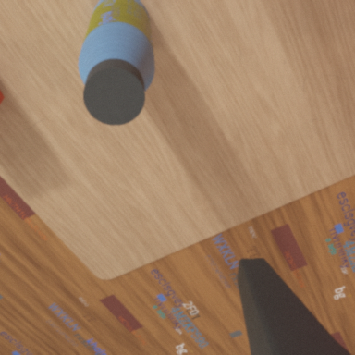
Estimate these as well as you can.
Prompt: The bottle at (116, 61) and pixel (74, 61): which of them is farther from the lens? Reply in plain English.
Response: Of the bottle at (116, 61) and pixel (74, 61), the camera is farther from pixel (74, 61).

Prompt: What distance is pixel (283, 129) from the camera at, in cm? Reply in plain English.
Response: The distance from the camera to pixel (283, 129) is 38.1 cm.

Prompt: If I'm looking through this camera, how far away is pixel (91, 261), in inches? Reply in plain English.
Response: Relative to the camera, pixel (91, 261) sits at a depth of 17.8 in.

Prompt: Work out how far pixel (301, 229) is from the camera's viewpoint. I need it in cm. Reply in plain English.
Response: Relative to the camera, pixel (301, 229) sits at a depth of 45.3 cm.

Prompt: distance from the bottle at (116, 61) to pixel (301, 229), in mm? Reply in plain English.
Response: Pixel (301, 229) lies at a distance from the bottle at (116, 61) of about 316 mm.

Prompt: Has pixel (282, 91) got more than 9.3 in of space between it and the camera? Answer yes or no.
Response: Yes.

